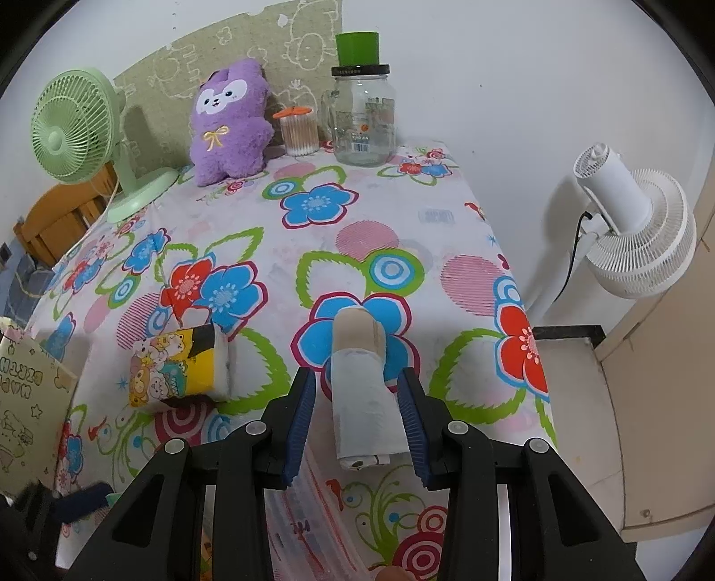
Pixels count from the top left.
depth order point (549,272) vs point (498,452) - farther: point (549,272)
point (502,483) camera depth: 6.3 cm
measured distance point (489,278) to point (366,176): 20.0 cm
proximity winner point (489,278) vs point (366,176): point (489,278)
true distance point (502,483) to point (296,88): 52.9 cm
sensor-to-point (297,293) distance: 19.9 cm
